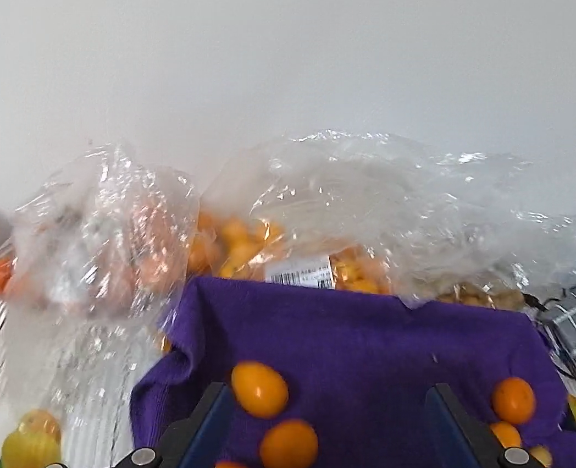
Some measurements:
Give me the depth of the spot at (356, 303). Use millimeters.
Roughly 263 millimeters.

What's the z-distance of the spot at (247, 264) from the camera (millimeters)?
Roughly 270 millimeters.

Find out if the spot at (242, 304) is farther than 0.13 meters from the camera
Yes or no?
Yes.

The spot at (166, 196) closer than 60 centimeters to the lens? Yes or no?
Yes.

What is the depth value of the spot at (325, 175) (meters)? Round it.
Roughly 0.30 meters.

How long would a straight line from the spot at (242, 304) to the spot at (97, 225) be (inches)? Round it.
Roughly 5 inches.

